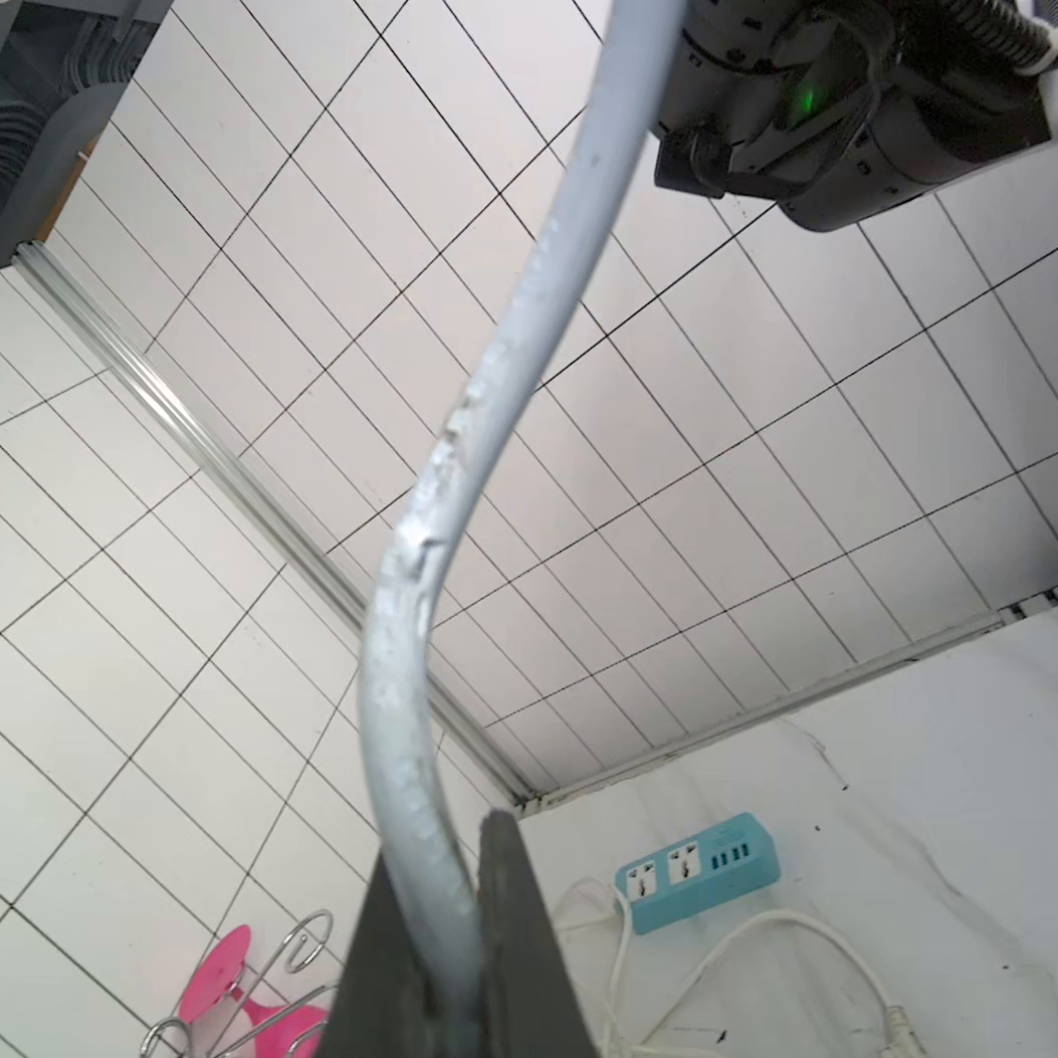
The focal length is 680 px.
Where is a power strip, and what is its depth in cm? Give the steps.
Pixel: (714, 865)
Endpoints: (630, 901), (772, 842)
Span in pixels = sqrt((772 - 630)^2 + (901 - 842)^2) = 154 px
True span: about 14.1 cm
Distance = focal length * true span / span in pixels = 680 * 14.1 / 154 = 62.3 cm
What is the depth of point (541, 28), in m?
0.558
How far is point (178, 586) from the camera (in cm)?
73.2
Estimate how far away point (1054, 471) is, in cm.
61.2
